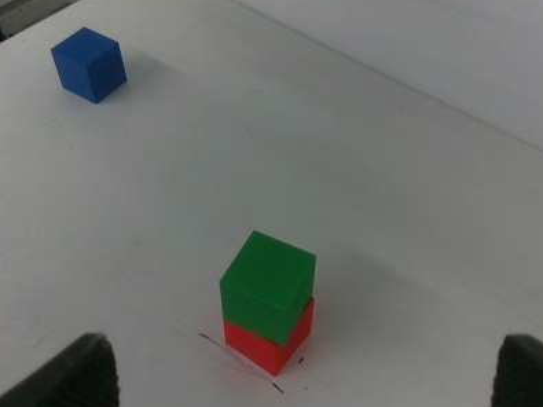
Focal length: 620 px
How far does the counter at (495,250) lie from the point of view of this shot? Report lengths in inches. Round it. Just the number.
22

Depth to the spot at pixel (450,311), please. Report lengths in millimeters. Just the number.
517

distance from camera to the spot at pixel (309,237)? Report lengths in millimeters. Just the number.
565

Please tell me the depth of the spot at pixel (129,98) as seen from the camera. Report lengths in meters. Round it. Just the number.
0.68

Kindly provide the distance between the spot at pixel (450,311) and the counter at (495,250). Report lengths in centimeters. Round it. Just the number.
8

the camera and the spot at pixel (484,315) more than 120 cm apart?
no

